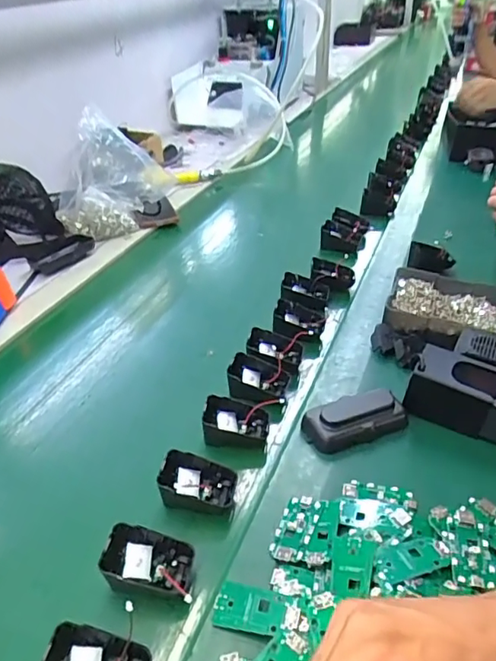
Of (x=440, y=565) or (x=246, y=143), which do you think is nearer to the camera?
(x=440, y=565)

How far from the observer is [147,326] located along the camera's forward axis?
0.711 metres

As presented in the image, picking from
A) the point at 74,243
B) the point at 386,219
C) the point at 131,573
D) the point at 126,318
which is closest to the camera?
the point at 131,573

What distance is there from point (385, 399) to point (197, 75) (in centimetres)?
127.1

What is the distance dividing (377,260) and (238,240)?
0.827ft

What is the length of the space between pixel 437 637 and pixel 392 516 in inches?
8.34

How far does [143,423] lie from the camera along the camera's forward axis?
24.98 inches

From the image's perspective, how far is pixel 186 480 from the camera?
477 mm

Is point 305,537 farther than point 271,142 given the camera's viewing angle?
No

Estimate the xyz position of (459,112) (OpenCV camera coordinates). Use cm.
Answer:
(51.7, -53.2, 126.6)

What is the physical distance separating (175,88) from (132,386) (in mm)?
1232

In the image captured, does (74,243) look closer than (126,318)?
No

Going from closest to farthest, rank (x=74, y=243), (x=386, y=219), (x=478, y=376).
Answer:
(x=478, y=376) → (x=74, y=243) → (x=386, y=219)

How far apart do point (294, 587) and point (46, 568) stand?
0.978ft

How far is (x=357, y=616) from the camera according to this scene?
243mm

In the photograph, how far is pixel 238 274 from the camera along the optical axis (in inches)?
37.83

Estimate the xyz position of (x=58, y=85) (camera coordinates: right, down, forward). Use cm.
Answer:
(-46.2, -59.9, 127.1)

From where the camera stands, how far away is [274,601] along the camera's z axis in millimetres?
383

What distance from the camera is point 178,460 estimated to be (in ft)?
1.580

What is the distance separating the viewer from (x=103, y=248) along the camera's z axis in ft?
3.026

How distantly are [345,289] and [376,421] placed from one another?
0.287 meters

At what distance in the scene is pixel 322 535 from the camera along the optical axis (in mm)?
434

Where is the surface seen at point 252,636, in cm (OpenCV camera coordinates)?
(0.4, 22.1, 37.4)
